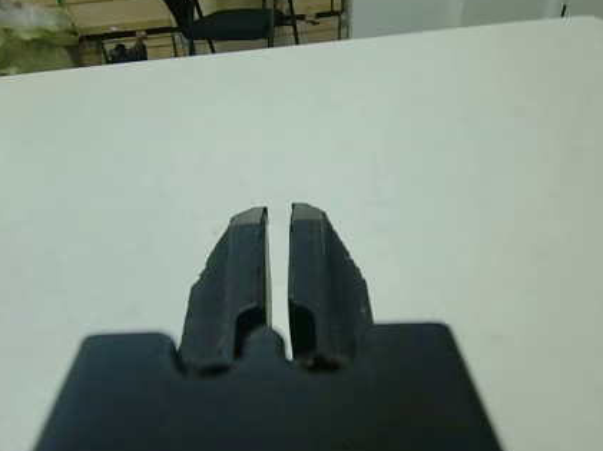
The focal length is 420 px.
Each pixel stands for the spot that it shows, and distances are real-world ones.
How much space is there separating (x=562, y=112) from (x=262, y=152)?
0.793 ft

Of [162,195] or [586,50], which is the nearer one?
[162,195]

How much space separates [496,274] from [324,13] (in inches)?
88.86

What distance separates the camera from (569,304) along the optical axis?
0.644ft

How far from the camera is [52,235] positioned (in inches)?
9.90

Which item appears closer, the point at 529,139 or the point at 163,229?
the point at 163,229

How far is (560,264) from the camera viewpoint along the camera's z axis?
0.710ft

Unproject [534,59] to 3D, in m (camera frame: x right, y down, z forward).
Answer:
(0.239, -0.171, 0.453)

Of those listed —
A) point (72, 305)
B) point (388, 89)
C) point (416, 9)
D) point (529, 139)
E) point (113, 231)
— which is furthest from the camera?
point (416, 9)

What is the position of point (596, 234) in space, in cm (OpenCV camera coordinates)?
(15.6, 0.5, 23.3)

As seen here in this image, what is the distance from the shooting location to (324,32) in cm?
224.0

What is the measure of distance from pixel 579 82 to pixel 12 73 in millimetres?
2092

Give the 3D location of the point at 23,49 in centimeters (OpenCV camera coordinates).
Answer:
(-116.7, -74.1, 172.9)

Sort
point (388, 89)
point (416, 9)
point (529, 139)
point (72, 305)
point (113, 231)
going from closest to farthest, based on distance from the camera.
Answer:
point (72, 305) < point (113, 231) < point (529, 139) < point (388, 89) < point (416, 9)

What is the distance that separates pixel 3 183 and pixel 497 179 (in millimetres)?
346

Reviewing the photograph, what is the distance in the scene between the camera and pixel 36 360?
0.595ft

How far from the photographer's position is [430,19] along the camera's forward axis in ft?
7.123

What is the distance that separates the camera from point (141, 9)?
6.553 ft

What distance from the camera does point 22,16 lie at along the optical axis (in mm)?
1735

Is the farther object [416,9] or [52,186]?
[416,9]

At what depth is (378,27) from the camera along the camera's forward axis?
2.195 m

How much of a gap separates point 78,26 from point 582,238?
2328 mm

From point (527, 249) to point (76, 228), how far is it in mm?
257
